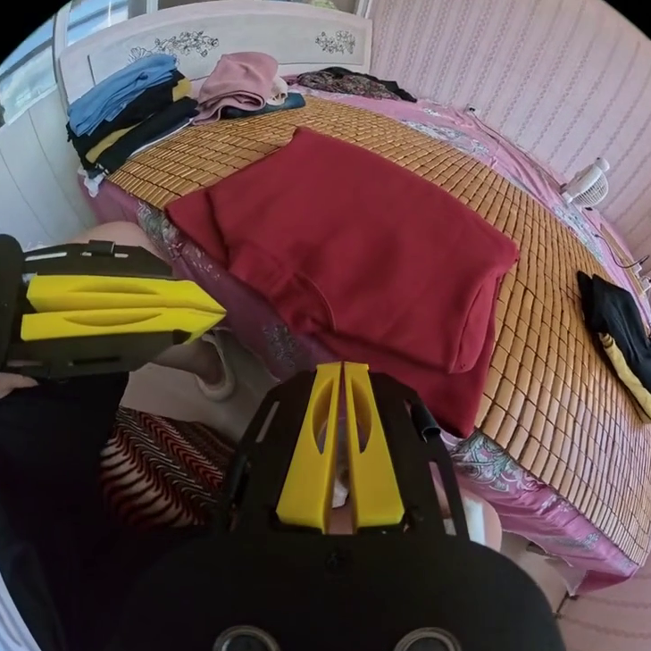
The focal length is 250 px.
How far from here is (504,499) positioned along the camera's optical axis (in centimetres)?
22.5

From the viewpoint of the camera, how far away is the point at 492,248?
28.4cm

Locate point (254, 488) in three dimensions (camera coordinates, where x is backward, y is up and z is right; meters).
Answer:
(-0.058, -0.044, -0.020)

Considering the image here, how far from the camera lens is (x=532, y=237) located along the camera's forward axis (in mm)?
443

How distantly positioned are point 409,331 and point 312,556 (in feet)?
0.722

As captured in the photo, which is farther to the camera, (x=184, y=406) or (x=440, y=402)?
(x=184, y=406)

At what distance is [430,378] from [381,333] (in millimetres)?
66

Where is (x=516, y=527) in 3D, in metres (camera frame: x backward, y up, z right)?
(-0.253, -0.331, 0.329)

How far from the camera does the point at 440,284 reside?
25.5 cm

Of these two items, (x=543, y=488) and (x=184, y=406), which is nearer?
(x=543, y=488)

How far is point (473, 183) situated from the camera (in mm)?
521

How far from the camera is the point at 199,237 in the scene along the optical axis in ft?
1.011

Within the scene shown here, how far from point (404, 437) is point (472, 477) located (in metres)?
0.270

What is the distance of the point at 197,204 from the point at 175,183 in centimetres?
13.6

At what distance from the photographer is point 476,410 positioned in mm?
213

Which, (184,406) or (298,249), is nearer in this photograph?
(298,249)

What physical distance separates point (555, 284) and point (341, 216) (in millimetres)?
450

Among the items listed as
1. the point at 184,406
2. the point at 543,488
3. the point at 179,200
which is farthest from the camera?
the point at 184,406

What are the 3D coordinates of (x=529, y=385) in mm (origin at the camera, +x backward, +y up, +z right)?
(-251, -68, 264)

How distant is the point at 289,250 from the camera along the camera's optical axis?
277 mm

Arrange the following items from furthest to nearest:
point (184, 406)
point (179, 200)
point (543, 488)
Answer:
point (184, 406), point (179, 200), point (543, 488)

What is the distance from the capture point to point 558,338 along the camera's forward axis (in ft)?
0.995

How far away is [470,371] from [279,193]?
0.320m
